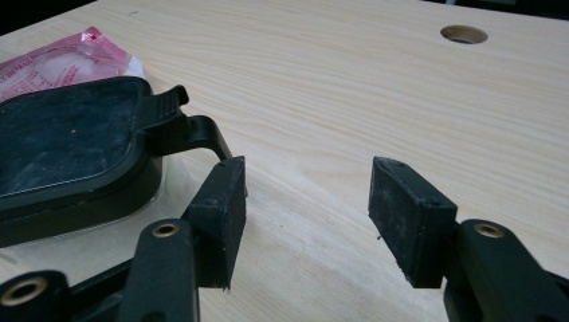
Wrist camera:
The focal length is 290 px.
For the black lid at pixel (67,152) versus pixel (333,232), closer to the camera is the black lid at pixel (67,152).
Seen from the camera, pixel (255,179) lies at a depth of 20.9 cm.
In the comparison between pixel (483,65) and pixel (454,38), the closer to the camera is pixel (483,65).
